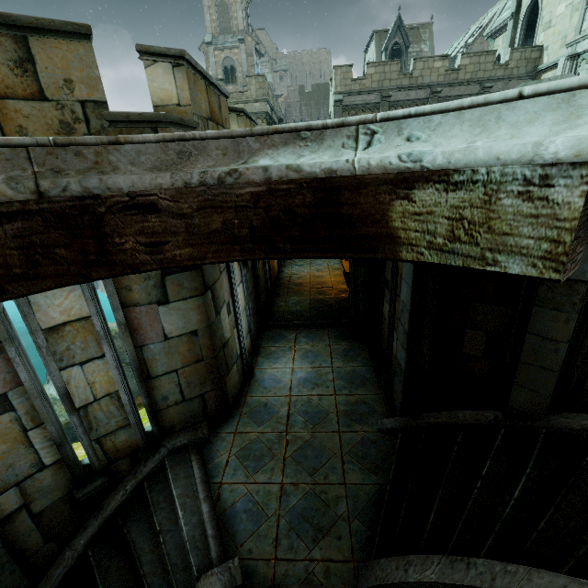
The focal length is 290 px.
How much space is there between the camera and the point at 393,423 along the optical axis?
511 centimetres

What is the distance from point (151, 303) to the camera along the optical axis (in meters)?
4.31

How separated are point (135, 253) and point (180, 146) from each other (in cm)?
59

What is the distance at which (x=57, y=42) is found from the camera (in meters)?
3.06

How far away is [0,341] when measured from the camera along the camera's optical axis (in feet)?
11.3

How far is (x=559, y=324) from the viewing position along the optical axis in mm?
3168

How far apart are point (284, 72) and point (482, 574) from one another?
264 ft

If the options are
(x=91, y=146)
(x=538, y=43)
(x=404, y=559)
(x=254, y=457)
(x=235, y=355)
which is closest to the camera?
(x=91, y=146)

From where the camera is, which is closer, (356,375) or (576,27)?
(356,375)

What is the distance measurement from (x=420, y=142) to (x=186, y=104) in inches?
165

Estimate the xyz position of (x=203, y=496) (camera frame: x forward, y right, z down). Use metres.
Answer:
(4.25, -1.31, 2.93)

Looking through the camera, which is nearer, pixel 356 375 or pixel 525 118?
pixel 525 118

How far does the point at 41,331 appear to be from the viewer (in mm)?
3688

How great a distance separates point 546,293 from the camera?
317 centimetres

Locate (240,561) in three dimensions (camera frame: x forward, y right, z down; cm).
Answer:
(356, -65, 324)

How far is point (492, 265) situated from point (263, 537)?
4314mm

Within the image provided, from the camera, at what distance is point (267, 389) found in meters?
6.39

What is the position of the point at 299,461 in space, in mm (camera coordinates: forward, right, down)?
(4738, 81, 2702)

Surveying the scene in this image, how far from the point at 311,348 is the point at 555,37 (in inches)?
967

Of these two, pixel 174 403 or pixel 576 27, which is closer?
pixel 174 403

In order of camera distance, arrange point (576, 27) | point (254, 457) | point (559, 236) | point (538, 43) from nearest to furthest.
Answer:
point (559, 236) → point (254, 457) → point (576, 27) → point (538, 43)

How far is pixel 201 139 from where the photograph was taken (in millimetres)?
1473

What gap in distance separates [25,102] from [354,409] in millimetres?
6365
